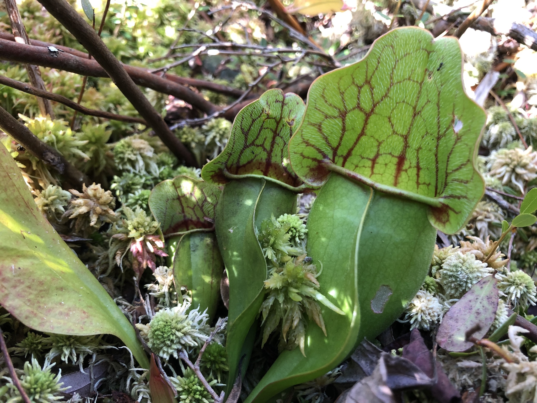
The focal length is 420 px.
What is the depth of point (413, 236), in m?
0.104
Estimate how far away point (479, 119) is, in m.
0.092
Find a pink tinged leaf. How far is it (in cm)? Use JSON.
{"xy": [469, 315], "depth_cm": 10.7}
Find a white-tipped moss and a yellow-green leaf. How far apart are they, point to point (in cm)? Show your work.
White-tipped moss: pixel (175, 330), depth ≈ 11.1 cm
Yellow-green leaf: pixel (397, 127), depth ≈ 10.6 cm
Gap in the image plane ≈ 7.8 cm
Depth gap = 11.1 − 10.6 = 0.5 cm
Straight-line distance = √(gap in the image plane² + depth gap²) = √(7.8² + 0.5²) = 7.8 cm
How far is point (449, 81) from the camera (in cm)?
9.6
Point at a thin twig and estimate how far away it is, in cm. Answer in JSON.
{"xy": [227, 107], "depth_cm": 18.2}
